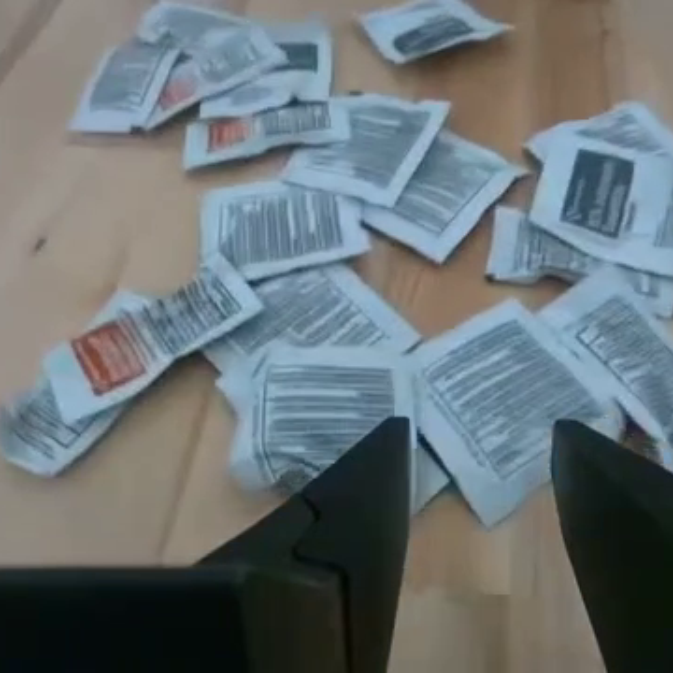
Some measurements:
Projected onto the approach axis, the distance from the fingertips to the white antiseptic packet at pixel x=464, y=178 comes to 12.4 cm.
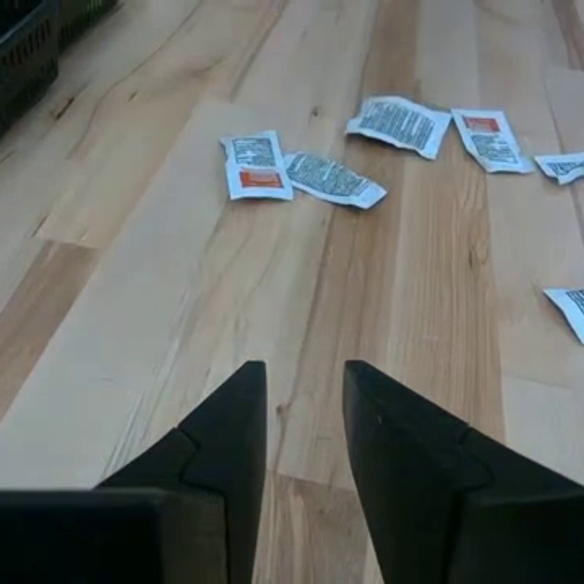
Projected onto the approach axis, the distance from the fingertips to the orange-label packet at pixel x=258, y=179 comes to 19.1 cm.
